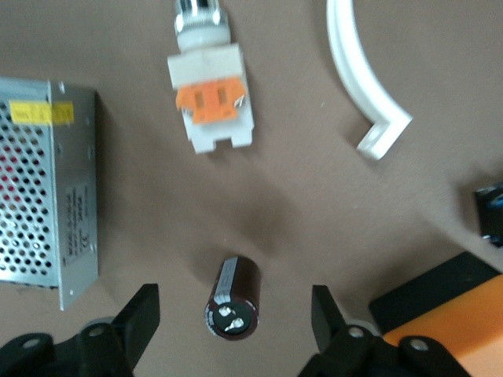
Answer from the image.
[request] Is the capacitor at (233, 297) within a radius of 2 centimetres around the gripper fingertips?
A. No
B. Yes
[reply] B
